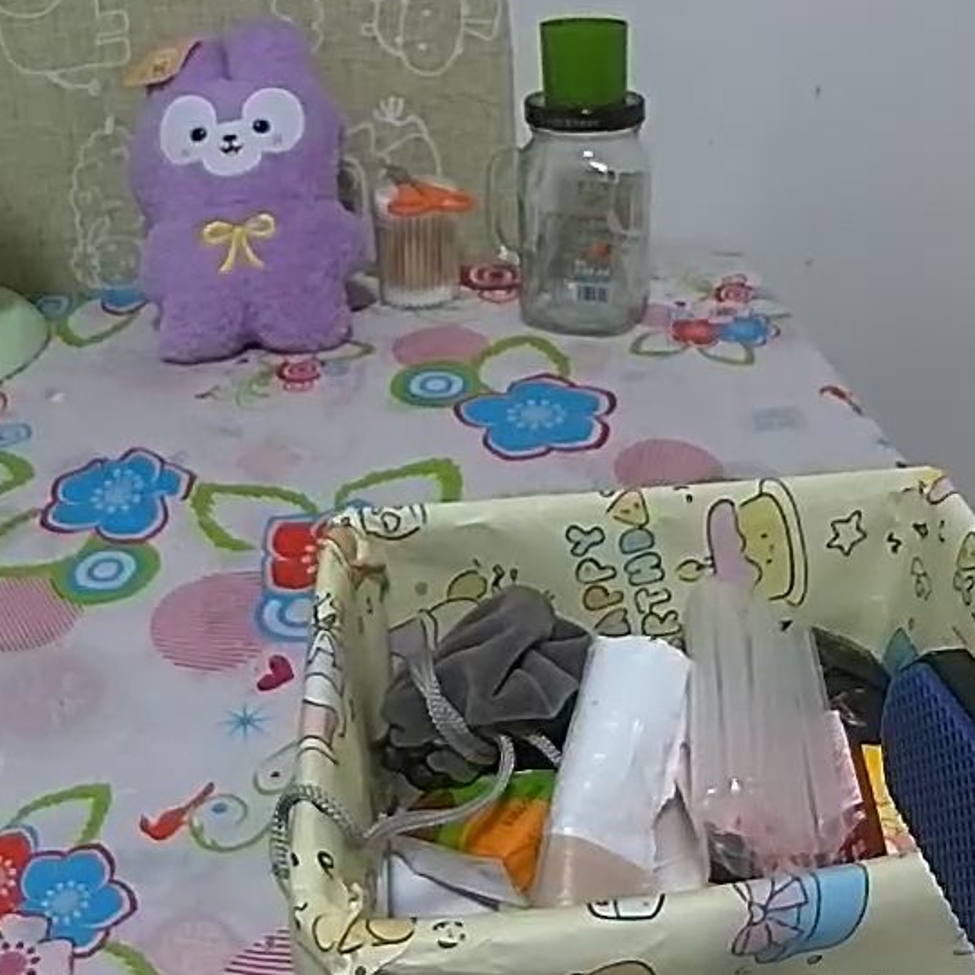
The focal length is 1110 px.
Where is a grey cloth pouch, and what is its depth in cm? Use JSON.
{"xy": [509, 665], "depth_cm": 28.4}
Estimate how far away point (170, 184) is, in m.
0.668
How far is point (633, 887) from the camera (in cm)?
25.0
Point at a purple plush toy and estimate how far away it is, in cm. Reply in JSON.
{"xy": [238, 137], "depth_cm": 67.0}
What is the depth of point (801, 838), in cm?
24.0
